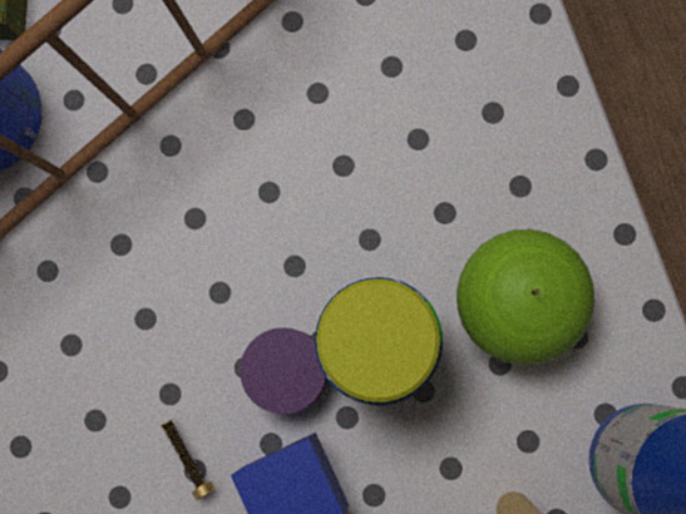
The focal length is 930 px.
1. Tell me how far it is between the surface at (350,311) and the surface at (302,362).
~7.6 centimetres.
2. What depth would a depth sensor at the camera report for the block @ (291,493)?
~47.5 centimetres.
3. If I drew a straight line from the surface at (490,311) to the block @ (291,493), how long would it be?
~13.8 centimetres.
4. Compute the norm of the vector from the jar @ (379,341) to the surface at (349,370).
~1.9 centimetres.
